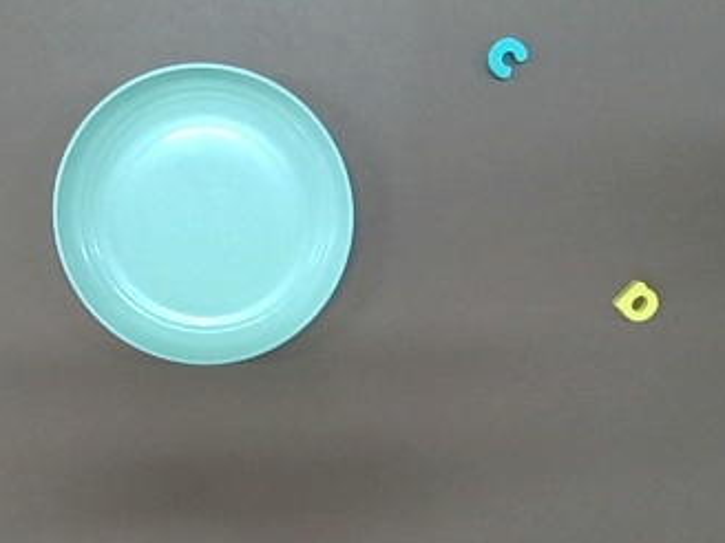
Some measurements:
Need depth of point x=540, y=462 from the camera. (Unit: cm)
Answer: 63.9 cm.
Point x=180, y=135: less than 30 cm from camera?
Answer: No.
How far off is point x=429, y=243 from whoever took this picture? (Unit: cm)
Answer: 60.4 cm.
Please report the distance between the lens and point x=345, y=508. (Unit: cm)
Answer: 62.8 cm.
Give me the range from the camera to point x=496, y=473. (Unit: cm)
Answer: 63.6 cm.
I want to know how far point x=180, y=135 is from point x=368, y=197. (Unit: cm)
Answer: 13.3 cm.
